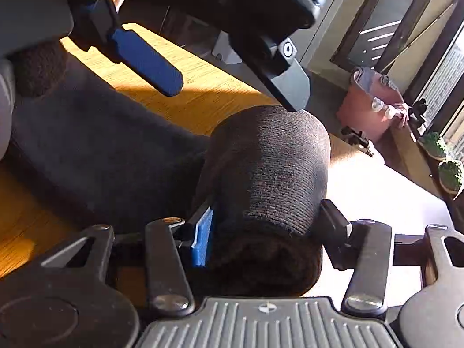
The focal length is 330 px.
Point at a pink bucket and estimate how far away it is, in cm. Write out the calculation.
Location: (355, 113)
Endpoints: (347, 92), (404, 122)
Apparent size = √((404 − 347)² + (122 − 92)²) = 64 px
Real size ≈ 41.7 cm
Depth = focal length × real size ÷ apparent size = 330 × 41.7 ÷ 64 = 215.0 cm
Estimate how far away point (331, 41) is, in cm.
252.0
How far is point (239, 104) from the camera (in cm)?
38.1
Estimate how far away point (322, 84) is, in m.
2.531
